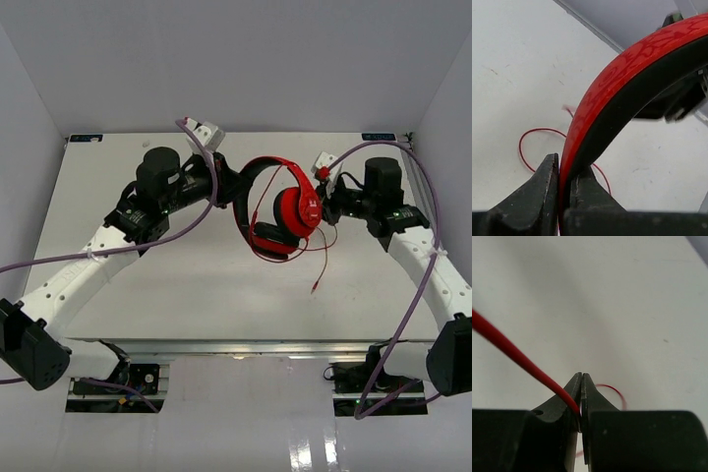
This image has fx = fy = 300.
Query: Is it the case that pixel (690,23) lies farther from the camera than pixel (655,173)?
Result: no
Query: How much more distant than the red-and-dark headband at (646,75) is pixel (638,172)? A rough figure will do.
Result: 461 mm
Query: How far does pixel (483,190) sit from the red-and-dark headband at (646,75)? A rough figure will do.
Result: 405 mm
Query: Pixel (651,126) is it farther from camera than pixel (638,96)?
Result: yes
Query: Could you estimate how far pixel (558,40) is from the camera? A rough figure will do.
Result: 677 mm
